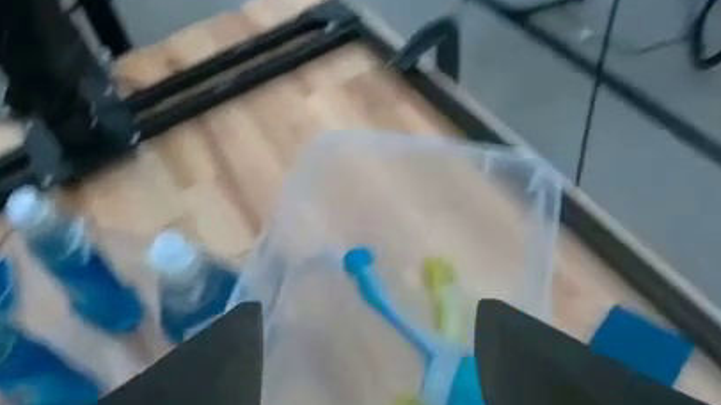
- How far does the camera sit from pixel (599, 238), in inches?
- About 20.9 in.
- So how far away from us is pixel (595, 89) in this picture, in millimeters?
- Depth: 1867 mm.
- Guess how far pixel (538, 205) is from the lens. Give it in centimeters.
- That's 39.4 cm.
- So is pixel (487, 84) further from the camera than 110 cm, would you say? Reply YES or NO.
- YES
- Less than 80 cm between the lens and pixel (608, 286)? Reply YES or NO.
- YES
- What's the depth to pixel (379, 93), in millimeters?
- 696 mm or so.
